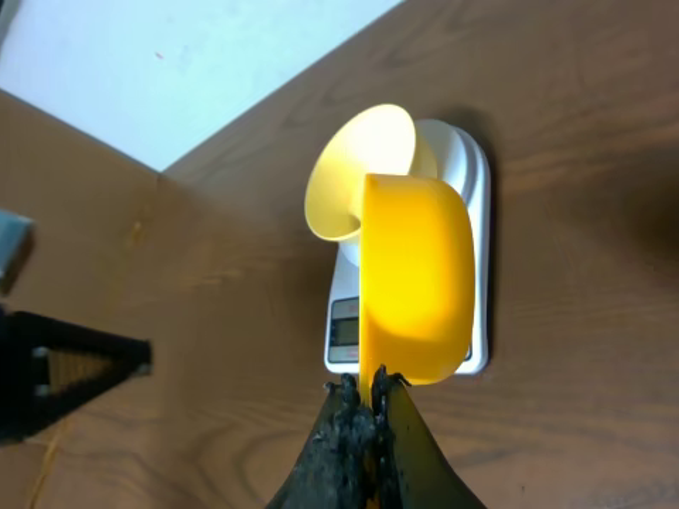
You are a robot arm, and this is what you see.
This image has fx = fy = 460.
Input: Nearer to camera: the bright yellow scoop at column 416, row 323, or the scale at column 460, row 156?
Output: the bright yellow scoop
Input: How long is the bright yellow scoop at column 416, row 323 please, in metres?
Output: about 0.055 metres
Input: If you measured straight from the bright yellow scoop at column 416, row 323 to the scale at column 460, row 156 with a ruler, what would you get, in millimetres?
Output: about 272 millimetres
